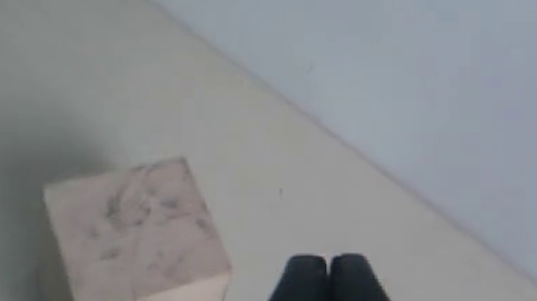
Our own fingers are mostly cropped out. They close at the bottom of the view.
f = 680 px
Align with the smallest cube: left or right?
=> left
would 14 in of forward travel leave the gripper short of the smallest cube
(yes/no)
=> no
